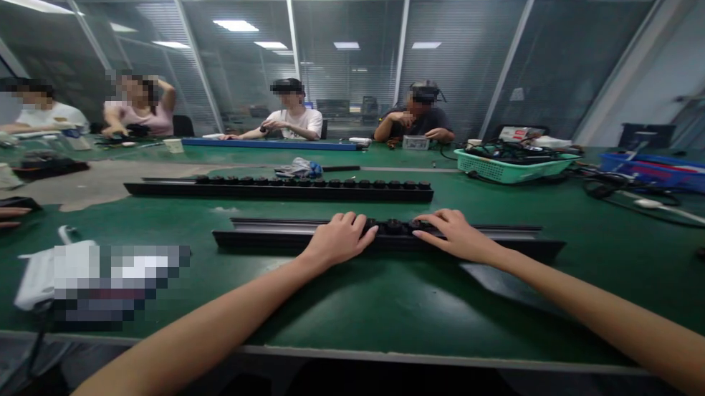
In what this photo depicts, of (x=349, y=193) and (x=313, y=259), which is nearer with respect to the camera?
(x=313, y=259)

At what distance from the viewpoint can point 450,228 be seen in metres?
0.348

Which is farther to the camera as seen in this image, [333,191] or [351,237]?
[333,191]

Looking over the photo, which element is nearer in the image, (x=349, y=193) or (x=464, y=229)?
(x=464, y=229)

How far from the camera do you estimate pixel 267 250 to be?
0.424 meters

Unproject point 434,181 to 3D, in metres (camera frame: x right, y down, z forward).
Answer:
(0.301, -0.083, 0.811)

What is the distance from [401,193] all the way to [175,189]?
0.659 meters

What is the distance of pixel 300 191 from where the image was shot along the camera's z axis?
0.657m

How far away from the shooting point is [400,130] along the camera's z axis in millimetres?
1600

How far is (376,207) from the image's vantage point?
594mm

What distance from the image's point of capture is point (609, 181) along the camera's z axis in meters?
0.755

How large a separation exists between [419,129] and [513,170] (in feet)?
3.594

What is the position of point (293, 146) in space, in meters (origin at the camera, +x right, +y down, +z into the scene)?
(-0.364, -0.426, 1.398)

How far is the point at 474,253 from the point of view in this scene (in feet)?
1.018

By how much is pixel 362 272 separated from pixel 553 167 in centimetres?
90.3

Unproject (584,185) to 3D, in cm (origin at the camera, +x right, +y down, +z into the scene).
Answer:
(82.2, -6.2, 76.3)

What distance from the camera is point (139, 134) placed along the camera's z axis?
1.747m

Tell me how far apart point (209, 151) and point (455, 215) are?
5.575ft

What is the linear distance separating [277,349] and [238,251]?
237 mm

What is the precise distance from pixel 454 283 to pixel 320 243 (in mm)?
217

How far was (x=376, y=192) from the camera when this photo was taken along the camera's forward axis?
0.644 metres
